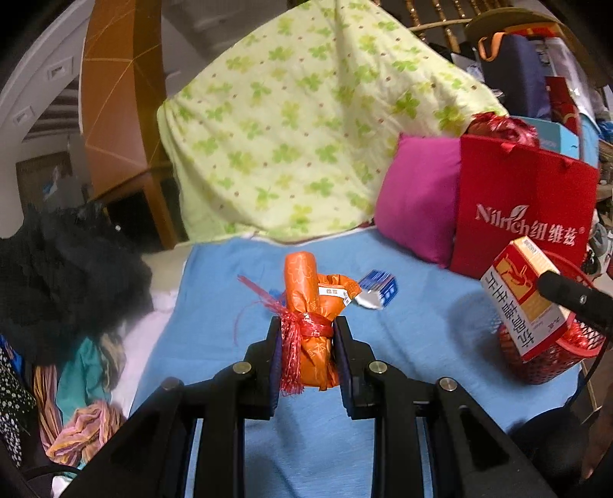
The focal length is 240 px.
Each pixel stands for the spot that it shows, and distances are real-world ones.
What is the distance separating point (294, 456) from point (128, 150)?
117.3 cm

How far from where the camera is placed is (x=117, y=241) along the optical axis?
708 mm

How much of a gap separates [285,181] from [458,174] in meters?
0.729

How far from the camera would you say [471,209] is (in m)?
0.396

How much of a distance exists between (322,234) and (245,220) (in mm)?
335

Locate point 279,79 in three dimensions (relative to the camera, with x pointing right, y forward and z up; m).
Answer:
(-0.125, 0.847, 0.857)

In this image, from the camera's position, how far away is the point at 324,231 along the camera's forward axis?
92.8 cm

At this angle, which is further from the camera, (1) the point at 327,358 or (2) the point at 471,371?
(2) the point at 471,371

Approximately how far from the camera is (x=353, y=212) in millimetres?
968

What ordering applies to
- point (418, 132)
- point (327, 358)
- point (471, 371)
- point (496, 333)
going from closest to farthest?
point (327, 358)
point (471, 371)
point (496, 333)
point (418, 132)

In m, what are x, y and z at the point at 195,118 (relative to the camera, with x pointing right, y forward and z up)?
(-0.522, 0.872, 0.683)

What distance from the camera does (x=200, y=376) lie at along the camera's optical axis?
1.227 ft

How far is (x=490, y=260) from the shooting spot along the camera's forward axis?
400mm

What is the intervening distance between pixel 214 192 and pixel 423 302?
88.0cm

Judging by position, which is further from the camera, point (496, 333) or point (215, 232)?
point (215, 232)

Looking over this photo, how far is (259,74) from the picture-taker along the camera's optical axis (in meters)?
0.831

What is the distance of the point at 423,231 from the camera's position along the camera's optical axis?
0.554m

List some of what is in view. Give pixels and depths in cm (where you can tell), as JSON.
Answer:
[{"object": "carton", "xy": [521, 295]}, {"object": "red paper bag", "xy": [521, 215]}, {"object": "green clover quilt", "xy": [307, 134], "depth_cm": 96.0}, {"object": "blue blanket", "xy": [238, 307], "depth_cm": 55.8}, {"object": "basket", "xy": [544, 368]}, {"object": "pink cushion", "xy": [418, 199], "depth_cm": 55.3}]
